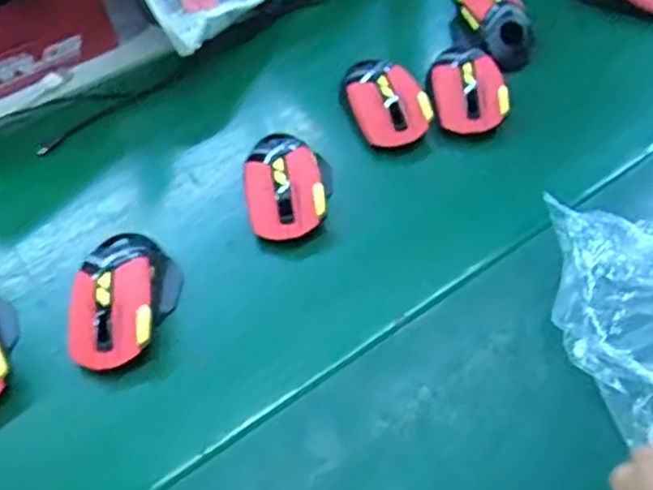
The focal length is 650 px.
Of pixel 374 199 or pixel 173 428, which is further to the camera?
pixel 374 199

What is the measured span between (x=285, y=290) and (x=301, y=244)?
0.039m

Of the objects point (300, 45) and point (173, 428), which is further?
point (300, 45)

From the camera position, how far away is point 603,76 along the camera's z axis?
0.885m

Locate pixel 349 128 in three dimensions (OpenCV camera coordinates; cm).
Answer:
(2.1, -10.9, 60.4)

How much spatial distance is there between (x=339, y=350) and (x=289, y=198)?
127 millimetres

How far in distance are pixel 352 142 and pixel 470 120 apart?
108 millimetres

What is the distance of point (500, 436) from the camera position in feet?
1.394

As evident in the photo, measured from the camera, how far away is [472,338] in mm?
452

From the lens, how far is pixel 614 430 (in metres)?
0.411

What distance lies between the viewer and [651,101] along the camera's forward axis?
2.474ft

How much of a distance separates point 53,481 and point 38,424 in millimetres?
40

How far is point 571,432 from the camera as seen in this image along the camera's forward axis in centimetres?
41.8

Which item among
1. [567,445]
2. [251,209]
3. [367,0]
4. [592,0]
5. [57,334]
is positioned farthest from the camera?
[367,0]

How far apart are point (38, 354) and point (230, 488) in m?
0.172

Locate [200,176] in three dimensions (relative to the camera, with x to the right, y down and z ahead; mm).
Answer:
(-112, -61, 577)

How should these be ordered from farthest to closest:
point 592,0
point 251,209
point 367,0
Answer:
1. point 367,0
2. point 592,0
3. point 251,209

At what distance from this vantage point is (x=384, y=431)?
42.7 centimetres

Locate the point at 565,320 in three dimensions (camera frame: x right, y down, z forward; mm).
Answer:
(162, 51, 436)

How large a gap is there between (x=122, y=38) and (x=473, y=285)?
0.480 meters

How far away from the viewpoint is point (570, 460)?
41.0 centimetres

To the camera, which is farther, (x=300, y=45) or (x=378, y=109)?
(x=300, y=45)

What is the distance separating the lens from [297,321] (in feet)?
1.643
